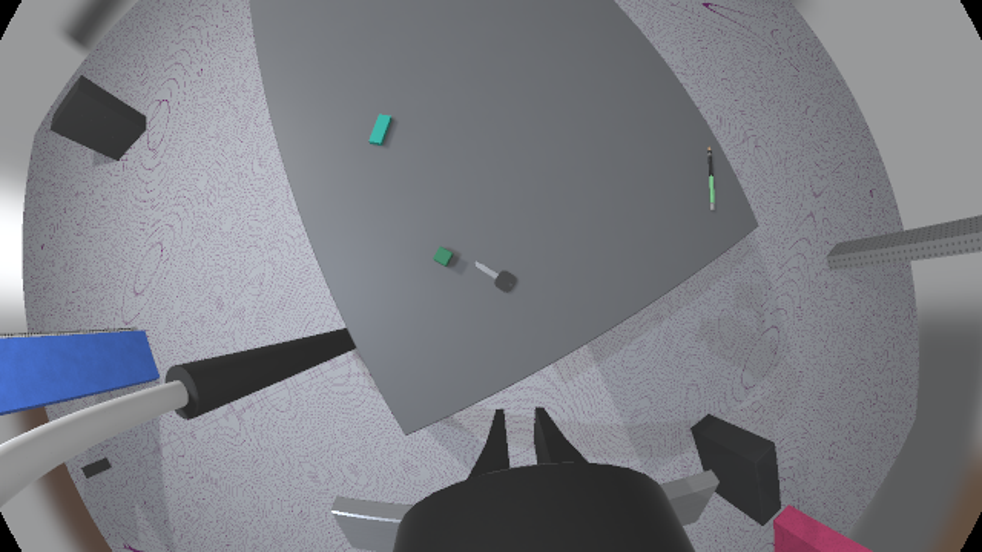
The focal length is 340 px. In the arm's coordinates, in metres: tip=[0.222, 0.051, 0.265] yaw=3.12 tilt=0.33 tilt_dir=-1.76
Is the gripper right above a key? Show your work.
Key: at (499, 278)
Spot straight below the gripper: (483, 336)
Error right in the image ~ 0.021 m
Error up in the image ~ 0.070 m
Image right, in the arm's axes = (cos(yaw), sin(yaw)) = (cos(3.12), sin(3.12)) = (-1.000, 0.022)
Image up, in the arm's axes = (-sin(yaw), cos(yaw)) = (-0.022, -1.000)
Move = error right * image right + error up * image up = 0.021 * (-1.000, 0.022) + 0.070 * (-0.022, -1.000) = (-0.023, -0.070) m
Target = tip + move = (0.222, 0.051) + (-0.023, -0.070) = (0.199, -0.019) m
Distance to move = sqrt((-0.023)**2 + (-0.070)**2) = 0.074 m
Lined up (within 0.02 m)? 0.074 >= 0.02, so no
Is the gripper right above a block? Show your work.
Block: at (442, 256)
Spot straight below the gripper: (483, 336)
Error right in the image ~ -0.046 m
Error up in the image ~ 0.096 m
Image right, in the arm's axes = (cos(yaw), sin(yaw)) = (cos(3.12), sin(3.12)) = (-1.000, 0.022)
Image up, in the arm's axes = (-sin(yaw), cos(yaw)) = (-0.022, -1.000)
Move = error right * image right + error up * image up = -0.046 * (-1.000, 0.022) + 0.096 * (-0.022, -1.000) = (0.044, -0.097) m
Target = tip + move = (0.222, 0.051) + (0.044, -0.097) = (0.266, -0.046) m
Distance to move = sqrt(0.044**2 + (-0.097)**2) = 0.107 m
Lined up (within 0.02 m)? 0.107 >= 0.02, so no
